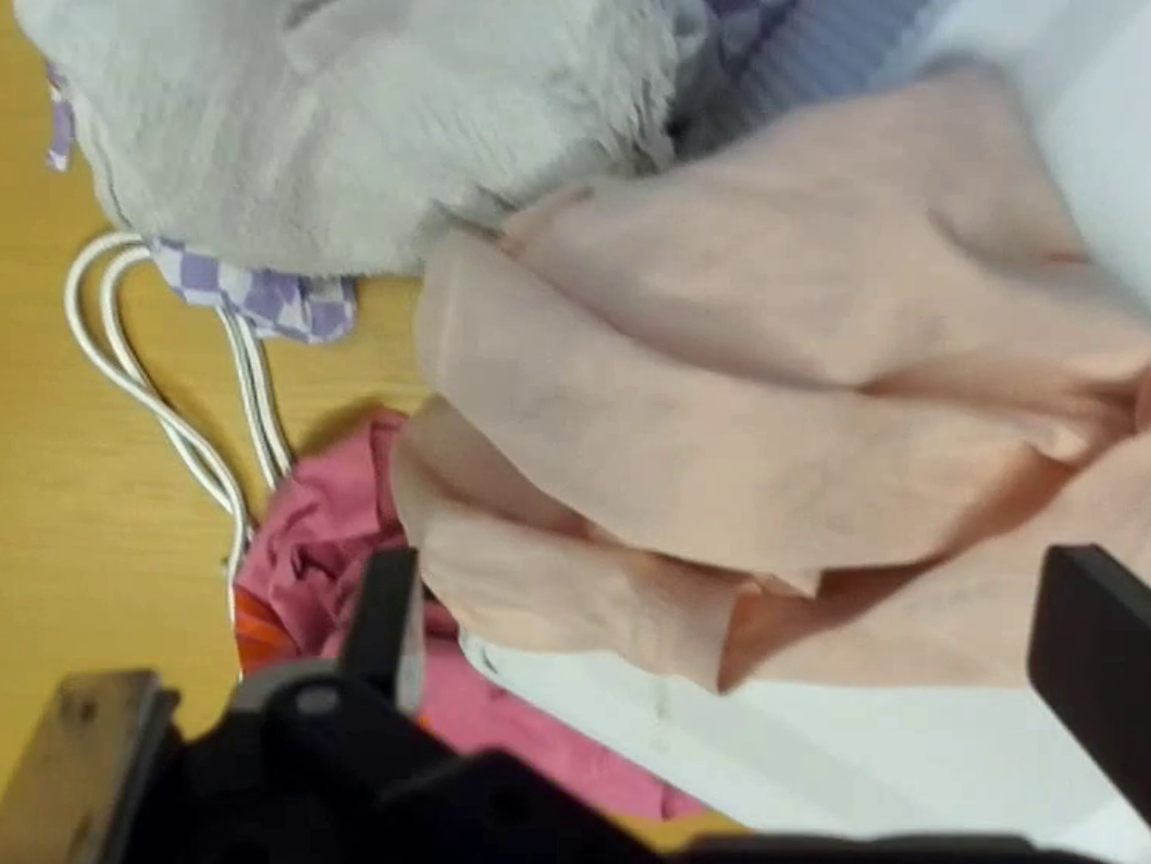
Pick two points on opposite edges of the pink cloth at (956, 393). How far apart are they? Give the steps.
True size ~ 16.6 cm
Edges: (953, 70), (960, 684)
Size in the image = sqrt((960 - 953)**2 + (684 - 70)**2) = 614 px
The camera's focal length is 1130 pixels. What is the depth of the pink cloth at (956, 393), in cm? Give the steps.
Depth = focal length * true size / size in the image = 1130 * 16.6 / 614 = 30.6 cm
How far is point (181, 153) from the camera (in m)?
0.365
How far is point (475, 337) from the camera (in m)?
0.340
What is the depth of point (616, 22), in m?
0.312
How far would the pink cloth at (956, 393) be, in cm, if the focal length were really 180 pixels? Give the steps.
Depth = focal length * true size / size in the image = 180 * 16.6 / 614 = 4.9 cm
